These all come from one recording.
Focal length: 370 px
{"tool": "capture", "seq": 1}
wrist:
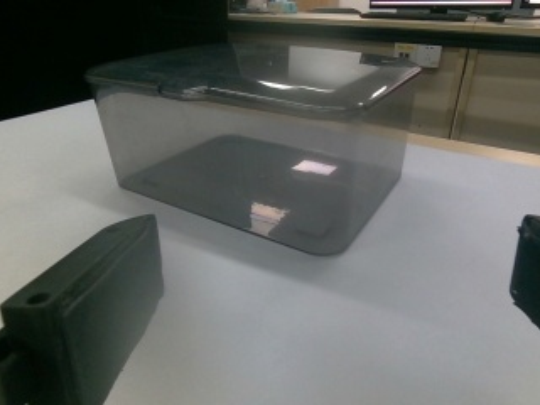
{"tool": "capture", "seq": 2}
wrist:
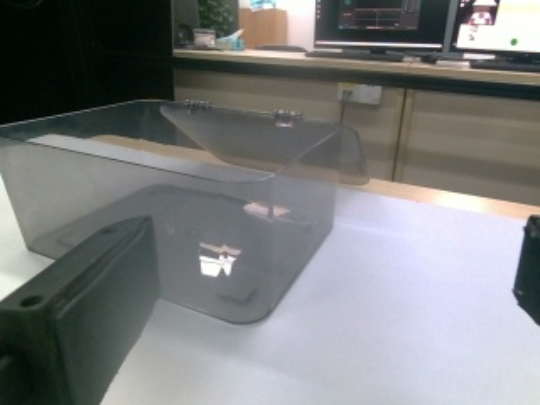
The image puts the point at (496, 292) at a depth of 25 cm.
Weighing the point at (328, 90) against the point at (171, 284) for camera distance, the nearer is the point at (171, 284).
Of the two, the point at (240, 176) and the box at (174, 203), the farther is the point at (240, 176).
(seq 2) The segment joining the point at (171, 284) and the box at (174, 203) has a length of 6 cm.
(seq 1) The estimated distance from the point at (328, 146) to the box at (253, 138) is 5 cm.
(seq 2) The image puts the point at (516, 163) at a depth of 130 cm.
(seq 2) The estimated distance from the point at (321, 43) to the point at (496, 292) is 174 cm.
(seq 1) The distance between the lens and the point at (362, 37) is 138 cm.
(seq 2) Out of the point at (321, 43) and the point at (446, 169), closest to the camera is the point at (446, 169).
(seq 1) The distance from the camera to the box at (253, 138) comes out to 23 cm.
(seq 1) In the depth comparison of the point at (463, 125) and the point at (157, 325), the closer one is the point at (157, 325).
